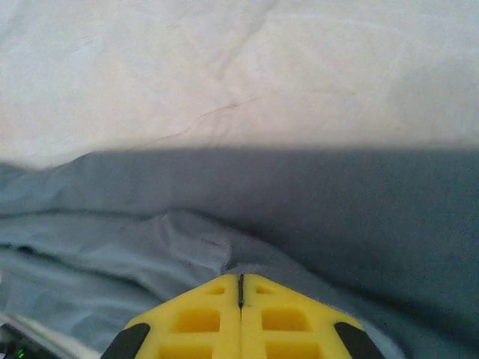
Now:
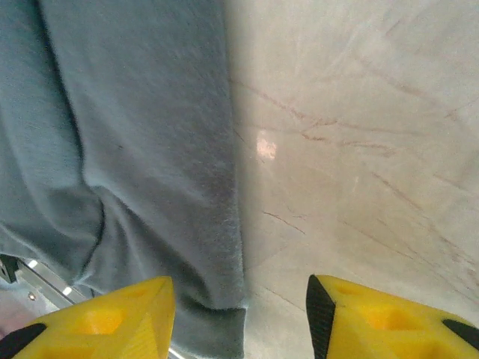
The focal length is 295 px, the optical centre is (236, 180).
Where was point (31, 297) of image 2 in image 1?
out of view
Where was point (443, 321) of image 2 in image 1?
on the gripper
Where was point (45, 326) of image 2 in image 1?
on the gripper
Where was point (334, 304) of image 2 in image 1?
on the gripper
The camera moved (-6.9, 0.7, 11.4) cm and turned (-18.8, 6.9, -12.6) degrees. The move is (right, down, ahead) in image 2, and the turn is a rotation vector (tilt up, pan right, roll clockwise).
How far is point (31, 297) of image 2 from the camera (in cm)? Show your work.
Same point in image 1: out of view, so can't triangulate
Depth by eye ≈ 31.5 cm
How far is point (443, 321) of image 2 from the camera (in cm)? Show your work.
Same point in image 1: it moves with the camera, so can't triangulate
Depth by eye ≈ 6.3 cm
